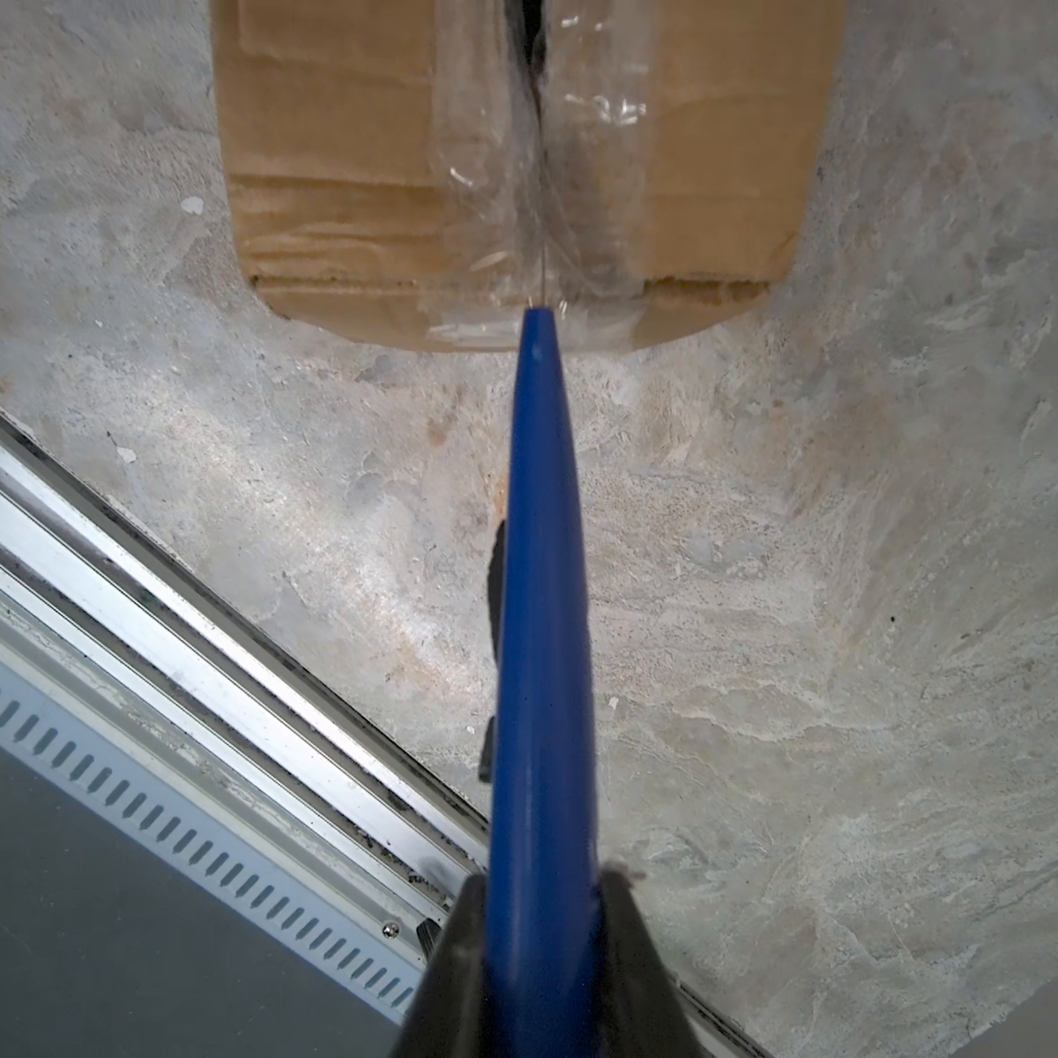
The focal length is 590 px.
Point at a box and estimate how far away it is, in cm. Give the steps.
Pixel: (448, 185)
Opposite edges: (226, 175), (810, 175)
Size in pixels = 810 − 226 = 584 px
True size ≈ 12.8 cm
Distance = focal length × true size / size in pixels = 590 × 12.8 / 584 = 12.9 cm
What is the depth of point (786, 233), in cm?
13.3
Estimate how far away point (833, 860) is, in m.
0.381
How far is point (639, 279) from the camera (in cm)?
13.3
